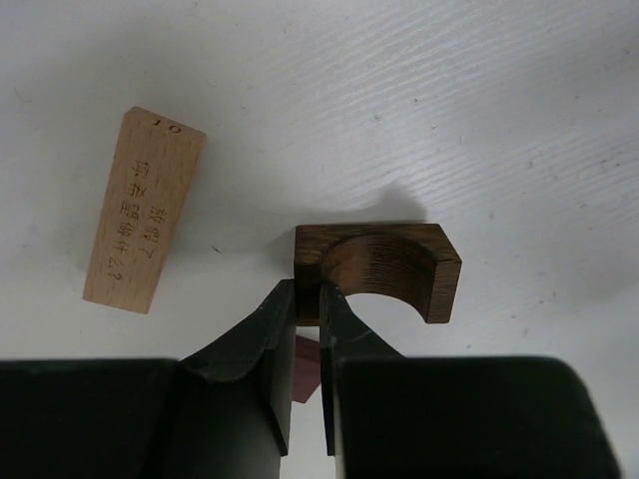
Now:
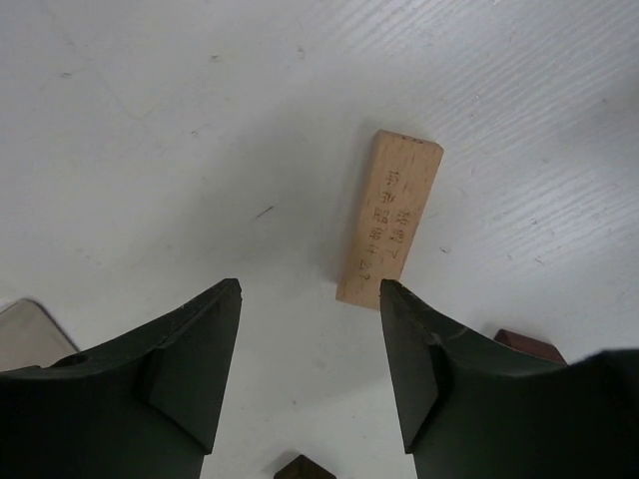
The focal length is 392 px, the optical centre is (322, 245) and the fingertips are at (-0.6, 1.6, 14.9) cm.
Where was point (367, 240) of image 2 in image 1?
[115, 236]
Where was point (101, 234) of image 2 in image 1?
out of view
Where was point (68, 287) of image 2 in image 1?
out of view
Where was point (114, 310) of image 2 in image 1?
out of view
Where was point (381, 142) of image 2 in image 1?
[126, 125]
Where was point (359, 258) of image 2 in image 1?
[107, 255]
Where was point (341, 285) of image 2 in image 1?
[88, 283]
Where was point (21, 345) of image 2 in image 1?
out of view
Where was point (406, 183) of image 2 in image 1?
[158, 176]
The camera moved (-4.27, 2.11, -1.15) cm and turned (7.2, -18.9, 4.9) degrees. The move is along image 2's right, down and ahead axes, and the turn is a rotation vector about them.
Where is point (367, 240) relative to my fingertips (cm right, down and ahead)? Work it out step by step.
Match in image 1: (115, 236)
Lens distortion: small
Without the rotation = (115, 236) rotated by (-7.2, 18.9, -4.9) degrees = (261, 295)
Shift in x = 261 - 367 = -106 px
Pixels from centre = 261 - 322 = -61 px
Depth = (focal length * move right - pixels from centre * move ahead) / shift = (392 * (-4.27) - (-61) * (-1.15)) / (-106) = (-1673.84 - 70.15) / (-106) = -1743.99 / (-106) = 16.5 cm
Right of the camera = (x - centre x) * depth / focal length = (367 - 322) * 16.5 / 392 = 1.9 cm
Down from the camera = (y - centre y) * depth / focal length = (240 - 245) * 16.5 / 392 = -0.2 cm
From the fingertips = (right, down, depth) - fingertips = (1.9, -0.2, 16.5) - (-0.6, 1.6, 14.9) = (2.5, -1.8, 1.6) cm
Between the fingers? no
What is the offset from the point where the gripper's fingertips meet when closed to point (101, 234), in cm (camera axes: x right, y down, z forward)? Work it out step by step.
Match in image 1: out of view, so can't triangulate
Depth: about 19.0 cm
Right of the camera = (x - centre x) * depth / focal length = (101 - 322) * 19.0 / 392 = -10.7 cm
Down from the camera = (y - centre y) * depth / focal length = (234 - 245) * 19.0 / 392 = -0.5 cm
From the fingertips = (right, down, depth) - fingertips = (-10.7, -0.5, 19.0) - (-0.6, 1.6, 14.9) = (-10.1, -2.1, 4.1) cm
Between the fingers? no
